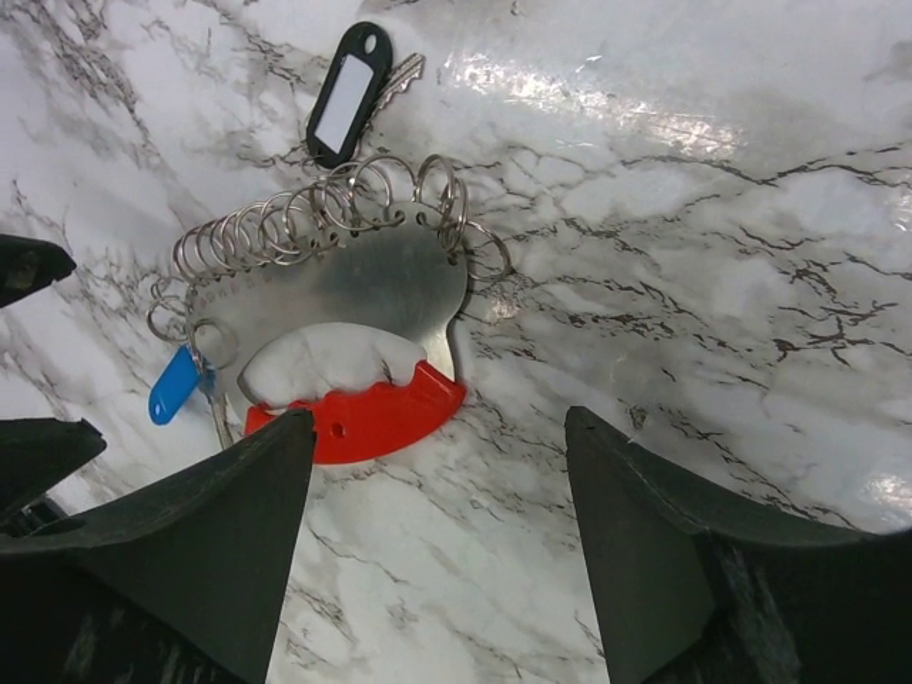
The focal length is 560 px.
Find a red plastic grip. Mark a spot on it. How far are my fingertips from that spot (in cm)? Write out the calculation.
Where the fingertips would meet: pixel (436, 419), depth ≈ 14.9 cm
Red plastic grip: pixel (359, 426), depth ≈ 21.5 cm
Forward = object depth − fingertip depth = 21.5 − 14.9 = 6.6 cm
Right of the fingertips ≈ -3.2 cm
Down from the fingertips ≈ 1.2 cm
Total distance = √(forward² + right² + down²) = √(6.6² + (-3.2)² + 1.2²) = 7.4 cm
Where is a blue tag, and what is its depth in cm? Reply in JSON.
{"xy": [178, 381], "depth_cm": 26.5}
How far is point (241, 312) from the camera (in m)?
0.24
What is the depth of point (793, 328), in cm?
13.8
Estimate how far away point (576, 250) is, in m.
0.16
